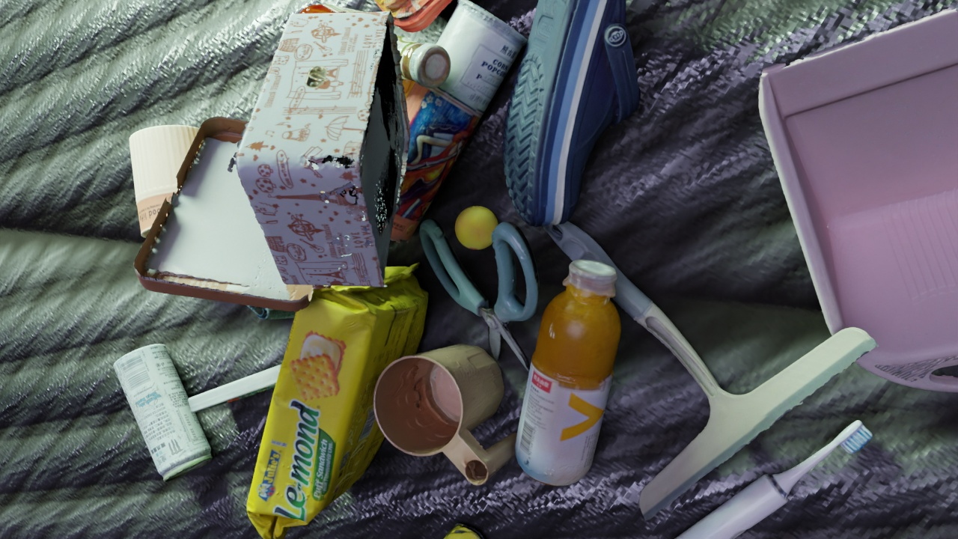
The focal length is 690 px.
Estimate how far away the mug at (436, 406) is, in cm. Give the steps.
Opposite edges: (383, 434), (516, 435)
Physical span ~ 11.7 cm
Apparent span = sqrt((516 - 383)**2 + (435 - 434)**2) = 133 px
Distance = focal length * physical span / apparent span = 690 * 11.7 / 133 = 60.7 cm
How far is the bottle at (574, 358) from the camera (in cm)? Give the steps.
Opposite edges: (594, 261), (547, 484)
Physical span ~ 18.8 cm
Apparent span = sqrt((594 - 547)**2 + (484 - 261)**2) = 228 px
Distance = focal length * physical span / apparent span = 690 * 18.8 / 228 = 56.9 cm
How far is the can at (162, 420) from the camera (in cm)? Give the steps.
Opposite edges: (135, 349), (188, 469)
Physical span ~ 14.8 cm
Apparent span = sqrt((188 - 135)**2 + (469 - 349)**2) = 131 px
Distance = focal length * physical span / apparent span = 690 * 14.8 / 131 = 78.0 cm
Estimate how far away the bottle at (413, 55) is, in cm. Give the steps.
Opposite edges: (300, 10), (449, 73)
Physical span ~ 14.5 cm
Apparent span = sqrt((449 - 300)**2 + (73 - 10)**2) = 162 px
Distance = focal length * physical span / apparent span = 690 * 14.5 / 162 = 61.8 cm
